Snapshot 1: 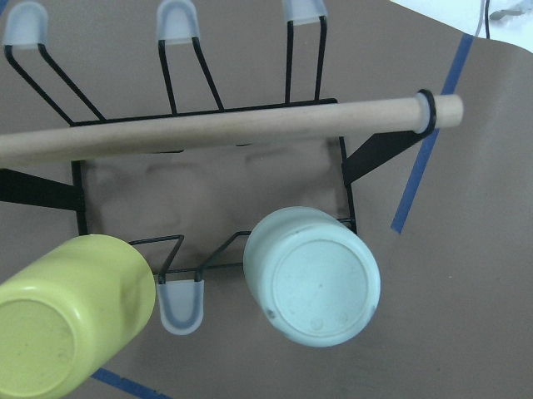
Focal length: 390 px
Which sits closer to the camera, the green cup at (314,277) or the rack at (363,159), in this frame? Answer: Should be the green cup.
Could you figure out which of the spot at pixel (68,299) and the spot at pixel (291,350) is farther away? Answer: The spot at pixel (291,350), I'd say.
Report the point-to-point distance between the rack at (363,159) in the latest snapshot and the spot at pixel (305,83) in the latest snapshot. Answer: Looks like 11.6 cm.
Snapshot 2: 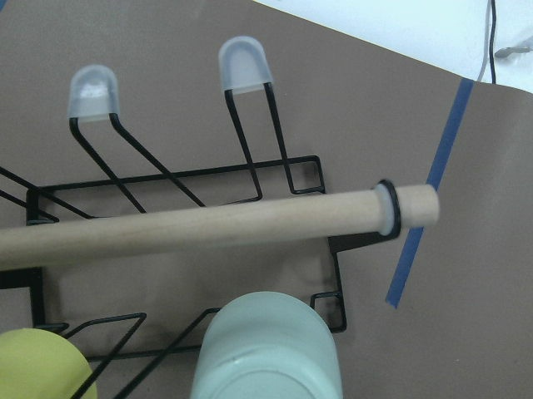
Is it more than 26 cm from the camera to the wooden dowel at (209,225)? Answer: No.
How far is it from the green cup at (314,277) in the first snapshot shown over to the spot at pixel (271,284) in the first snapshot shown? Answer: Best guess: 2.0 cm.
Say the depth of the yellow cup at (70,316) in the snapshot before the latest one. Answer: Close to 16.9 cm.
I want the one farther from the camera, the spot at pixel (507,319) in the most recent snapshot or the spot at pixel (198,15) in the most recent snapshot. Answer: I think the spot at pixel (198,15) in the most recent snapshot.
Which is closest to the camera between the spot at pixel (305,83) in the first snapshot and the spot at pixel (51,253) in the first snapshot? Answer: The nearer one is the spot at pixel (51,253) in the first snapshot.
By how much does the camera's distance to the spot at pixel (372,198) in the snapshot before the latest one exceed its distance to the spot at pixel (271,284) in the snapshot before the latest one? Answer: Depth difference is 16.0 cm.
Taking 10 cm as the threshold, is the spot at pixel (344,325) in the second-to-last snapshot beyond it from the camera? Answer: Yes.
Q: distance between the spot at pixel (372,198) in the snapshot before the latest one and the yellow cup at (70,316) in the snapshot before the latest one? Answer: That's roughly 25.1 cm.
